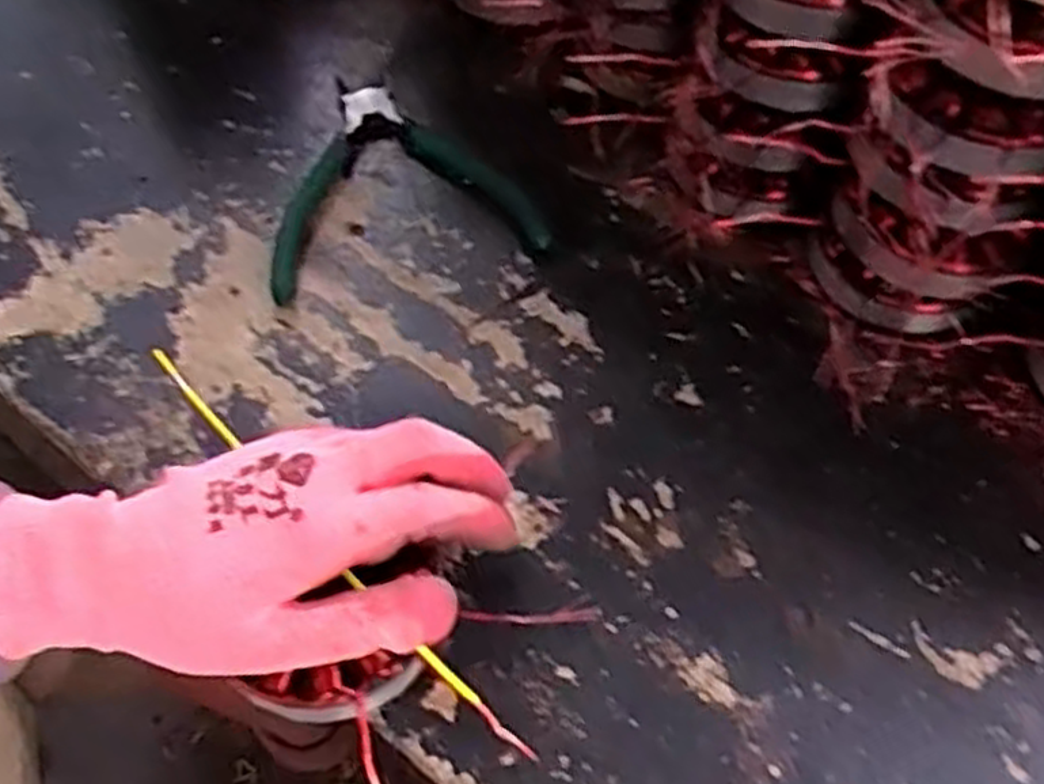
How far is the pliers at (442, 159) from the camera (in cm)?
50.5
